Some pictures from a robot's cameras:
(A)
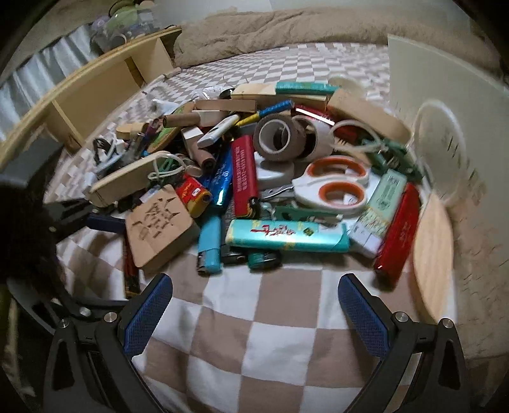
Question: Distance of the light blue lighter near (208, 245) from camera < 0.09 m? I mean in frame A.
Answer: No.

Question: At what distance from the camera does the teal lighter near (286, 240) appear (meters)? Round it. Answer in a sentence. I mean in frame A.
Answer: The teal lighter near (286, 240) has a depth from the camera of 0.12 m.

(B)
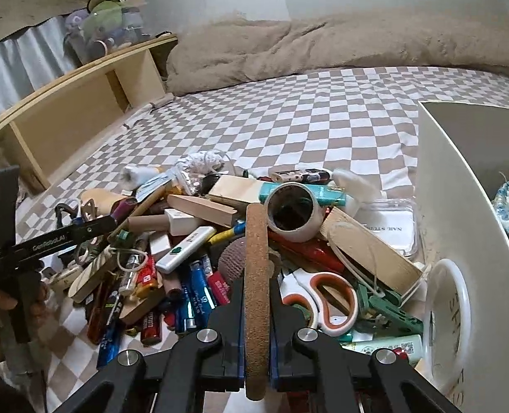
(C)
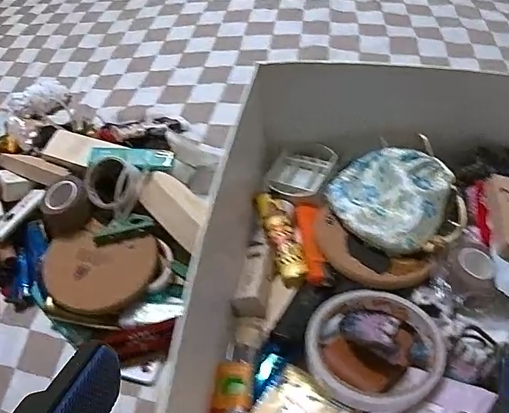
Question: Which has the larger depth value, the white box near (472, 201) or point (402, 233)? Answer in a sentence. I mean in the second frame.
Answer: Of the white box near (472, 201) and point (402, 233), the more remote from the camera is point (402, 233).

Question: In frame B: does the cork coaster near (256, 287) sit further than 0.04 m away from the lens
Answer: Yes.

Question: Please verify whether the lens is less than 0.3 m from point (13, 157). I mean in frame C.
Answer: No.

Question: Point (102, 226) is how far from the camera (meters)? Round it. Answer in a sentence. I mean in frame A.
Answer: Point (102, 226) is at a depth of 0.17 m.

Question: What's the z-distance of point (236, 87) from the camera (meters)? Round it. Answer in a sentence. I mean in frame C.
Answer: Point (236, 87) has a depth from the camera of 0.53 m.

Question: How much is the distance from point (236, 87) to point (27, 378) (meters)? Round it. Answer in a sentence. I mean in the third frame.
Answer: The Euclidean distance from point (236, 87) to point (27, 378) measures 0.39 m.

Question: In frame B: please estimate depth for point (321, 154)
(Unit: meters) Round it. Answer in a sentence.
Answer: From the lens, point (321, 154) is about 0.38 m away.

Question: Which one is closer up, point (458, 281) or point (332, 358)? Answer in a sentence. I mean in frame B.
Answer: Depth-wise, of point (458, 281) and point (332, 358), the nearer is point (332, 358).

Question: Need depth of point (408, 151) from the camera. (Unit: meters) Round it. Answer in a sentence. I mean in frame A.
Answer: The range from the camera to point (408, 151) is 0.13 m.

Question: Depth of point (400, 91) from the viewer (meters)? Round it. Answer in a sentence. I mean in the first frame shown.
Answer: The camera sees point (400, 91) at a depth of 0.15 m.

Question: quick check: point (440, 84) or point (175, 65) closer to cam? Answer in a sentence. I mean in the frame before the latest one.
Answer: Looking at point (440, 84) and point (175, 65), the camera sits closer to point (440, 84).

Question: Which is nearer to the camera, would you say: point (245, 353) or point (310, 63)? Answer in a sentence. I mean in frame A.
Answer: Of point (245, 353) and point (310, 63), nearest the camera position is point (245, 353).

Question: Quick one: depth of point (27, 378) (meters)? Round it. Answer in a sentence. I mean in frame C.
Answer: Relative to the camera, point (27, 378) sits at a depth of 0.32 m.

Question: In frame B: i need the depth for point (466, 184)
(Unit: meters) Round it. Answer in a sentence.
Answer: The estimated depth of point (466, 184) from the camera is 0.10 m.

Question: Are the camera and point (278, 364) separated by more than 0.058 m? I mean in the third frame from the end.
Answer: Yes.

